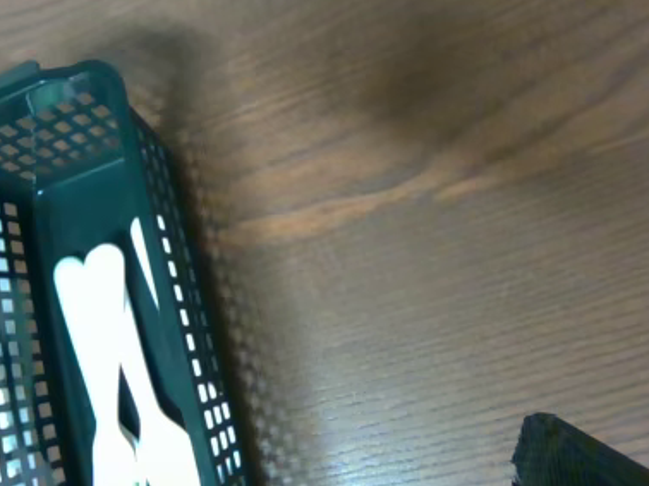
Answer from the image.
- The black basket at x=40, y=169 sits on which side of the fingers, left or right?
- The black basket at x=40, y=169? left.
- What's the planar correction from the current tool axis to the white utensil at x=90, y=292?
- You'd move 9.5 centimetres to the left and 8.8 centimetres down.
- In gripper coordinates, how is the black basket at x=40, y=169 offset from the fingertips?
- Measured from the fingertips in the gripper frame, the black basket at x=40, y=169 lies 12.8 centimetres to the left, 2.5 centimetres down and 25.0 centimetres forward.
